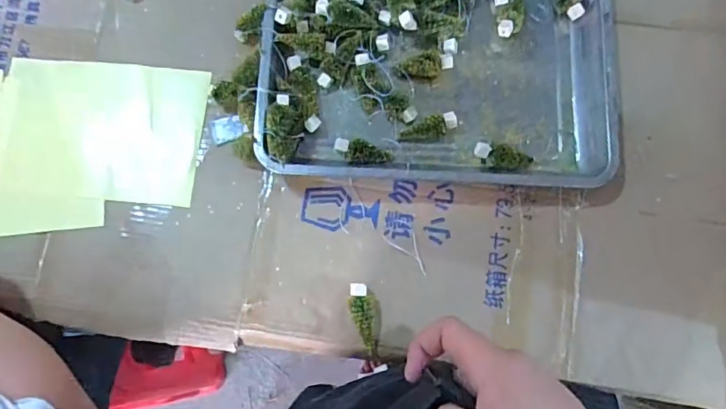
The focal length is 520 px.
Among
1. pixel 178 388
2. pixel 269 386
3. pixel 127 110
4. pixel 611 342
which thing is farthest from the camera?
pixel 269 386

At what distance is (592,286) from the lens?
0.639 metres

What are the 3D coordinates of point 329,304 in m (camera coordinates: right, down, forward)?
(-0.041, 0.125, 0.643)

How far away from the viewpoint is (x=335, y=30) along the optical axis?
26.03 inches

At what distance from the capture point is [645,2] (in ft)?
2.364

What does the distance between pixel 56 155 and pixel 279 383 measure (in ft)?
2.776

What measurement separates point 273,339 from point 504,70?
0.463 m

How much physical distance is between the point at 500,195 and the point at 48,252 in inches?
23.03

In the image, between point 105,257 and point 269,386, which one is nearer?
point 105,257

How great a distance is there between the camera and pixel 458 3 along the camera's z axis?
26.31 inches

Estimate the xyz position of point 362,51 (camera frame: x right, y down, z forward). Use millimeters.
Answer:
(0, -197, 666)

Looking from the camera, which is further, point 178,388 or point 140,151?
point 178,388

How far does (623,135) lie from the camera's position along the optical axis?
68.5 centimetres

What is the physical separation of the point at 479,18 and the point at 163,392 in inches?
38.56

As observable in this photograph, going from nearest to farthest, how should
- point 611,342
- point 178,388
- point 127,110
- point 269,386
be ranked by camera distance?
point 611,342, point 127,110, point 178,388, point 269,386

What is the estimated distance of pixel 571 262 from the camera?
0.648 metres

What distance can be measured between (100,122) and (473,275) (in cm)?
53.4

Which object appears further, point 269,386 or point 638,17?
point 269,386

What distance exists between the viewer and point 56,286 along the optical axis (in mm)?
660

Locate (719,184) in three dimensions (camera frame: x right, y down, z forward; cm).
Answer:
(44.4, -2.5, 64.3)

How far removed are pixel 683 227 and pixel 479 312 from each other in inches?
10.84

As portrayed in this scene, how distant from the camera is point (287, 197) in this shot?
2.197ft

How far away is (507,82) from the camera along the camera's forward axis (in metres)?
0.688
